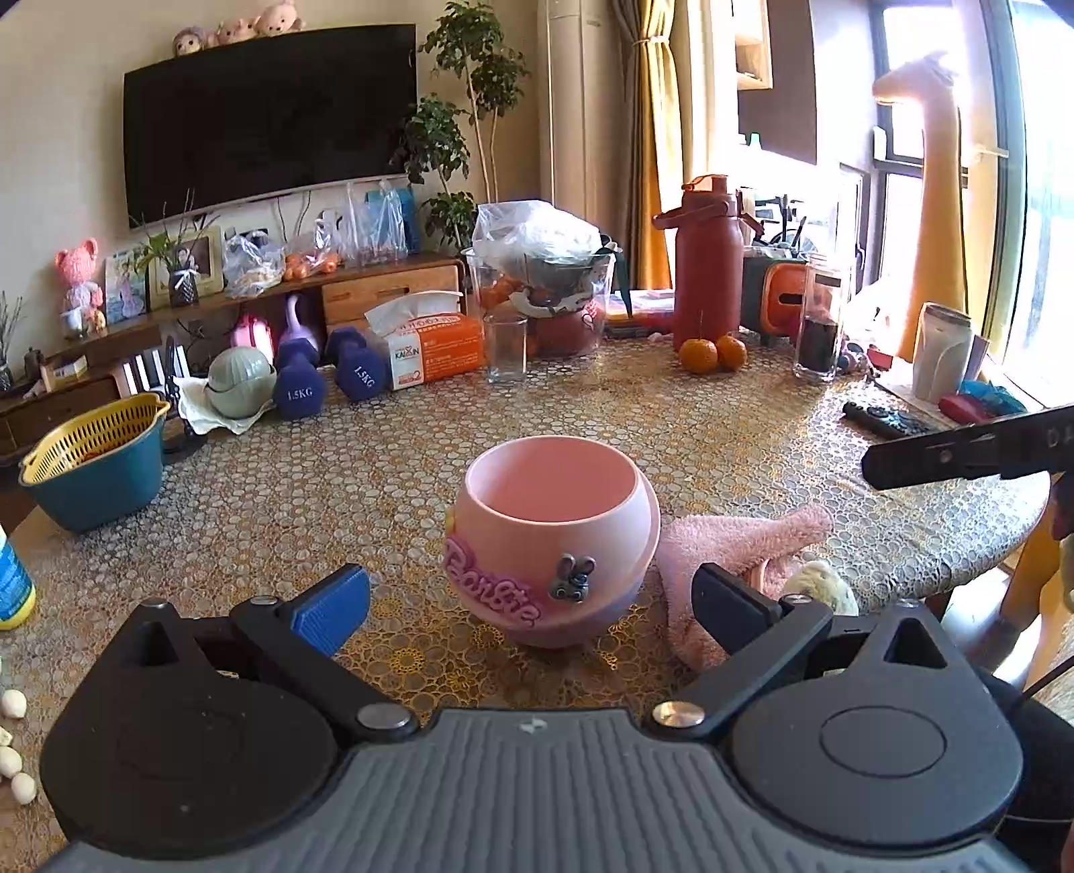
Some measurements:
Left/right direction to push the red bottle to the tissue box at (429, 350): left.
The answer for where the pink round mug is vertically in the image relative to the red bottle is down.
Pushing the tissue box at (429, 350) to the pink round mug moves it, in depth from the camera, closer
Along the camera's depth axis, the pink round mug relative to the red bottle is closer.
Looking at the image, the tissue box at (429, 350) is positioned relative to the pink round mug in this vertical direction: up.
